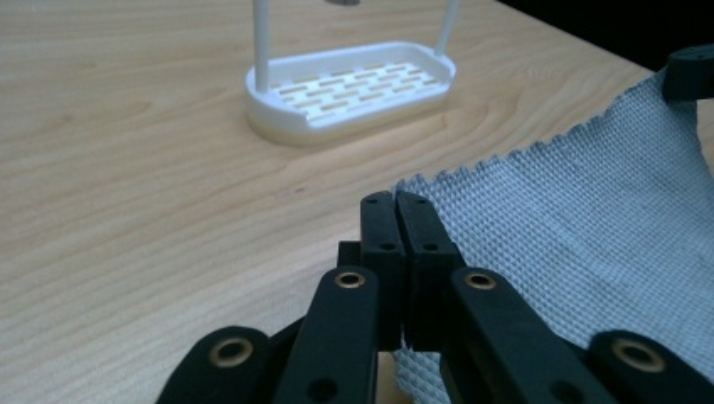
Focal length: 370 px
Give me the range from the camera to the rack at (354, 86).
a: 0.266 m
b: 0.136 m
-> a
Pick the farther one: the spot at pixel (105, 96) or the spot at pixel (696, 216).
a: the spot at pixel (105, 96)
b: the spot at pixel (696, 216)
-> a
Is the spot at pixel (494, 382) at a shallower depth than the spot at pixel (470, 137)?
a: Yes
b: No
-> a
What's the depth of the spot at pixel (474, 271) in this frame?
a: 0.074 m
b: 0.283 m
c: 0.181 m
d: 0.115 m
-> a
